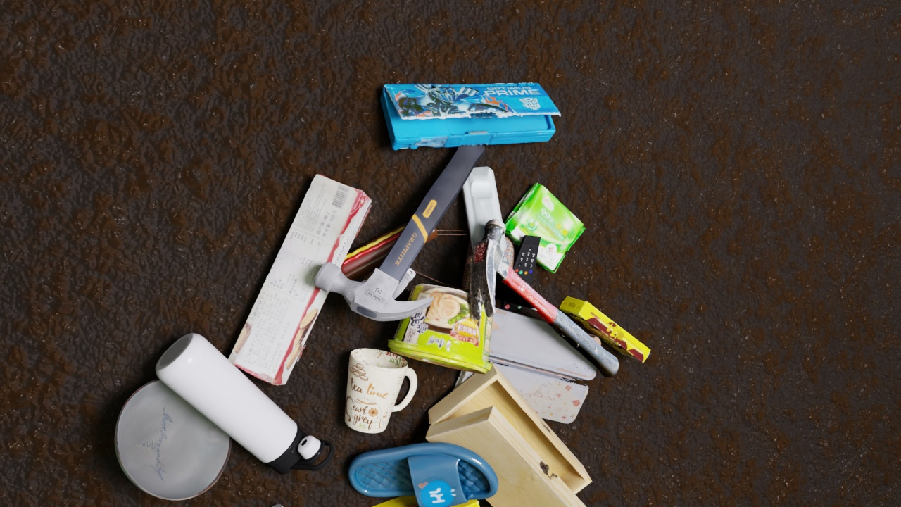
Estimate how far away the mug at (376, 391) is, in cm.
90.9
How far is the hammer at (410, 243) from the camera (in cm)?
86.9
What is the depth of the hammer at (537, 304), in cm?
92.5
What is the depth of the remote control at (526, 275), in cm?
97.3
